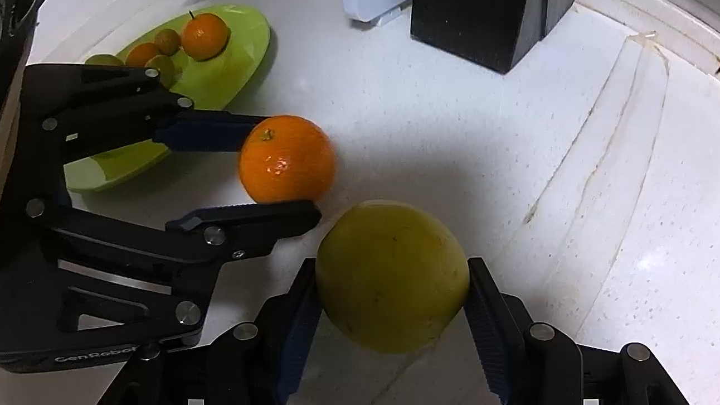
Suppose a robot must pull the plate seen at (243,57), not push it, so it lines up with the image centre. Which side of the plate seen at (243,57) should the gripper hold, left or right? right
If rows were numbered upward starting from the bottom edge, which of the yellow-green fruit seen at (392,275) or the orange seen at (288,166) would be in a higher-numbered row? the orange
